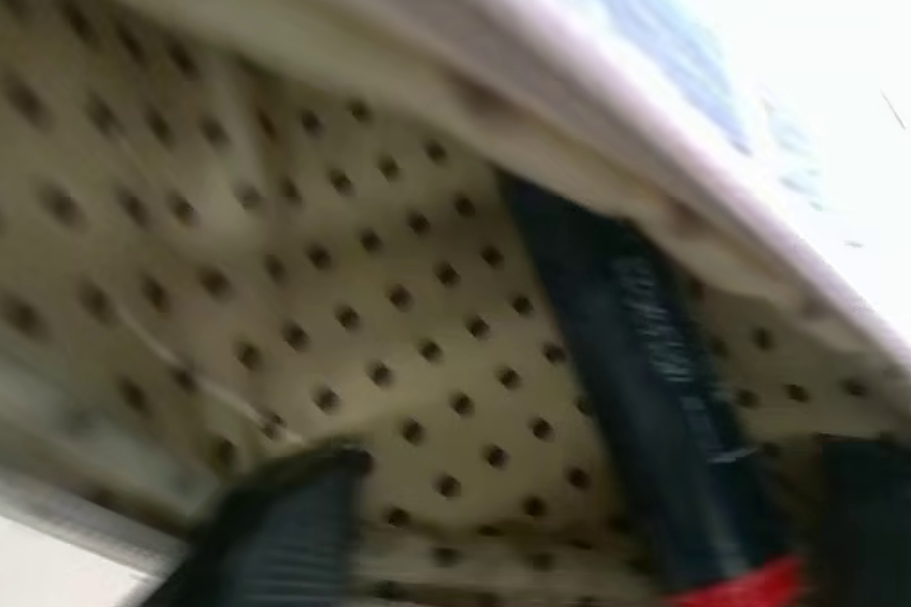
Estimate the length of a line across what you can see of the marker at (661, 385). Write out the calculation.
Physical size ≈ 1.7 cm
Edge pixels: (593, 414), (710, 366)
Size in the image = sqrt((710 - 593)^2 + (414 - 366)^2) = 126 px
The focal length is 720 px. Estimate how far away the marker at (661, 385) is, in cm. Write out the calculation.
Depth = focal length * physical size / size in the image = 720 * 1.7 / 126 = 9.7 cm
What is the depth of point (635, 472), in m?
0.094
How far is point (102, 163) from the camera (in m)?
0.091
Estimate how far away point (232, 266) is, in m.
0.104
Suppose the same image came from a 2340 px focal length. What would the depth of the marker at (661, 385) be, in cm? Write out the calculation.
Depth = focal length * physical size / size in the image = 2340 * 1.7 / 126 = 31.6 cm
